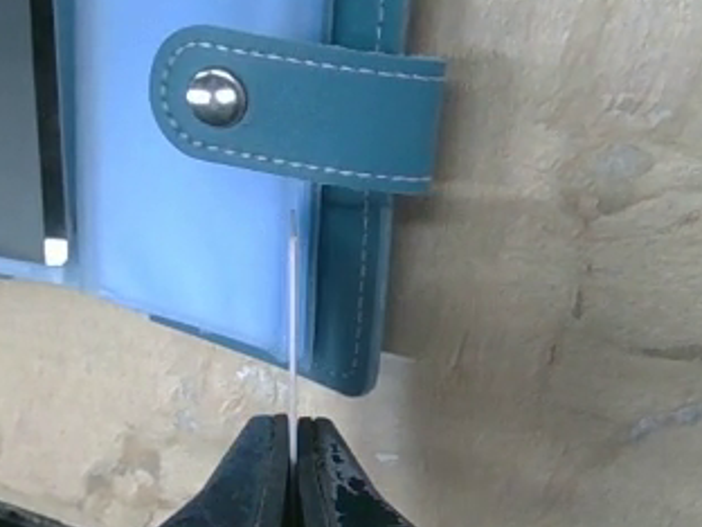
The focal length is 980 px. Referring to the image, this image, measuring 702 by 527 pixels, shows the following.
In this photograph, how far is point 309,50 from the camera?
15.1 cm

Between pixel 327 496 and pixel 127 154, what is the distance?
0.359 ft

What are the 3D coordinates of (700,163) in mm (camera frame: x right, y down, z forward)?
(55, -16, 156)

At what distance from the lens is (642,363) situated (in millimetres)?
169

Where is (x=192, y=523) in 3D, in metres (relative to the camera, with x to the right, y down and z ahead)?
(-0.016, 0.026, 0.096)

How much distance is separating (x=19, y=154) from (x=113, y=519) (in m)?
0.097

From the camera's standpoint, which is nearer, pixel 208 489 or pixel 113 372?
pixel 208 489

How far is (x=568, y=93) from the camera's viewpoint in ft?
0.535

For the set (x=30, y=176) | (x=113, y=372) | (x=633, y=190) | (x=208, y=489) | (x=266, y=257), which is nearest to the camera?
(x=208, y=489)

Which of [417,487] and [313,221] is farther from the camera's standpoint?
[417,487]

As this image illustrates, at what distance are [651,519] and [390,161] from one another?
80mm

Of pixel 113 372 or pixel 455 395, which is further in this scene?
pixel 113 372

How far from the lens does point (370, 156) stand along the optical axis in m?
0.154

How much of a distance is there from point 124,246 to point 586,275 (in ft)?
0.306

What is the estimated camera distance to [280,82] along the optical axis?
0.498 ft

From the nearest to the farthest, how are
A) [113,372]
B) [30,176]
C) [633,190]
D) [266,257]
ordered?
1. [633,190]
2. [266,257]
3. [30,176]
4. [113,372]

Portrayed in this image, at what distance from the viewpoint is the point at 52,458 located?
9.85 inches

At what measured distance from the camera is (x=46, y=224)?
20.9cm

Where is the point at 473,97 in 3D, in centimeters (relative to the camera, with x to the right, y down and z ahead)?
(2.1, -2.9, 17.1)

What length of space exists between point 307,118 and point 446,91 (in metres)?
0.031

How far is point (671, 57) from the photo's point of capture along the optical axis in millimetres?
154

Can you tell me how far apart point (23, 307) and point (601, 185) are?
14.7 cm

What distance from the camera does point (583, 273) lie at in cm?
16.9
